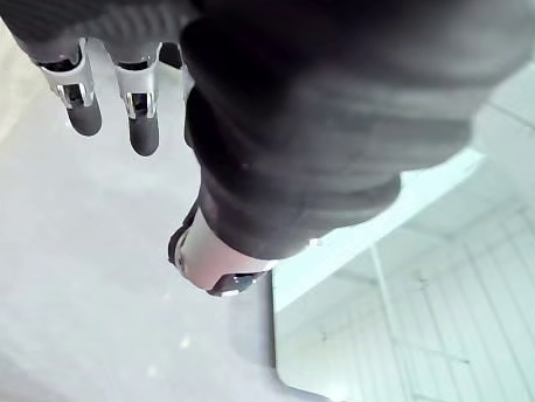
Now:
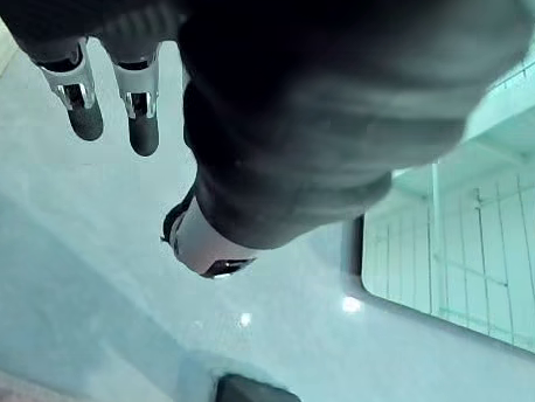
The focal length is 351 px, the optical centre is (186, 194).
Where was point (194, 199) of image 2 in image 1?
on the gripper
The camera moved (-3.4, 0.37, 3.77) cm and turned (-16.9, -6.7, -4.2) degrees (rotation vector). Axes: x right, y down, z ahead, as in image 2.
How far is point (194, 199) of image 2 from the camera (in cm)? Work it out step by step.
In image 1: it moves with the camera, so can't triangulate
Estimated depth ≈ 9.4 cm
